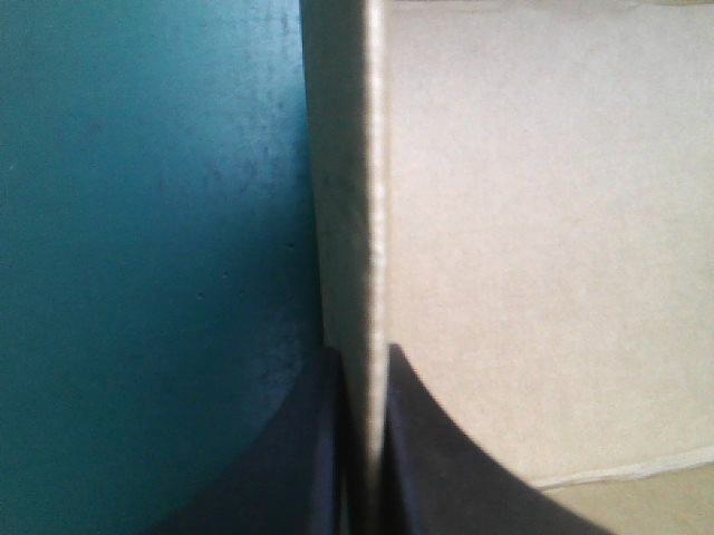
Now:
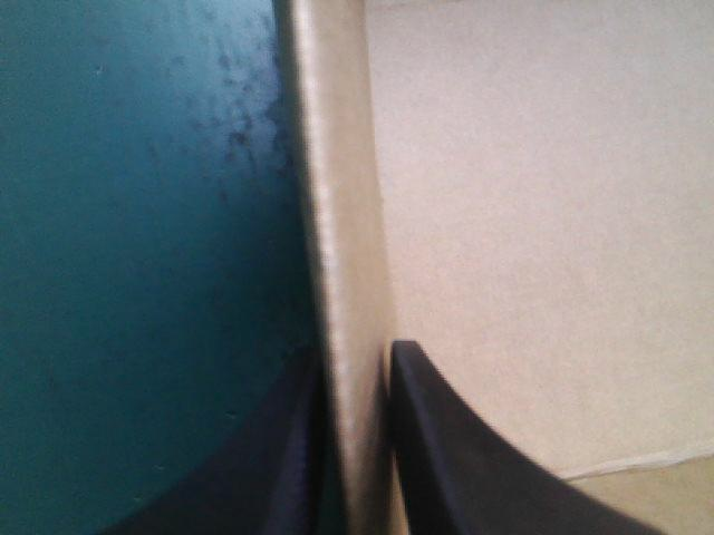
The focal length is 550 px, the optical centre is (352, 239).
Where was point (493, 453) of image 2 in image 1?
on the gripper
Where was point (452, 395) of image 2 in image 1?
on the gripper
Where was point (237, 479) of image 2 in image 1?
on the gripper
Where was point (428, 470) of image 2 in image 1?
on the gripper
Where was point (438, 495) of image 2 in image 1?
on the gripper
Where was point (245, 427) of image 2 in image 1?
on the gripper
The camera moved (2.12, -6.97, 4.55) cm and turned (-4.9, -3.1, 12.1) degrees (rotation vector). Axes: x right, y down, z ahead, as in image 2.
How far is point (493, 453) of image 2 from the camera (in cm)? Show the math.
Same point in image 1: it moves with the camera, so can't triangulate
Estimated depth ≈ 7.5 cm
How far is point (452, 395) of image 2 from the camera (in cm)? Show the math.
Same point in image 1: it moves with the camera, so can't triangulate
Estimated depth ≈ 9.3 cm
